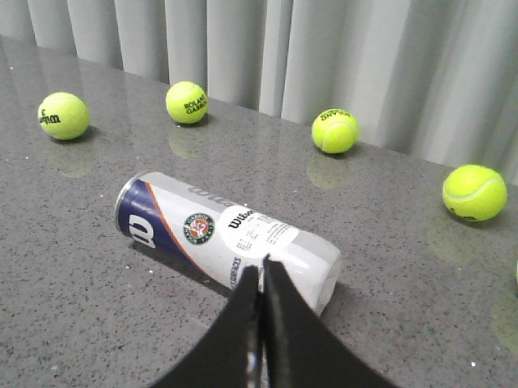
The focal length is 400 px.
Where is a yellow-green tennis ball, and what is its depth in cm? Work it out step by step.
Location: (473, 189)
Edge pixels: (474, 165), (474, 221)
Apparent size = 221 - 165 = 56 px
Physical size ≈ 6.6 cm
Depth = focal length · physical size / apparent size = 400 · 6.6 / 56 = 47.1 cm
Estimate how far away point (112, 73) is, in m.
0.836
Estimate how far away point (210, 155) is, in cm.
58.0
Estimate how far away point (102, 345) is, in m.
0.315
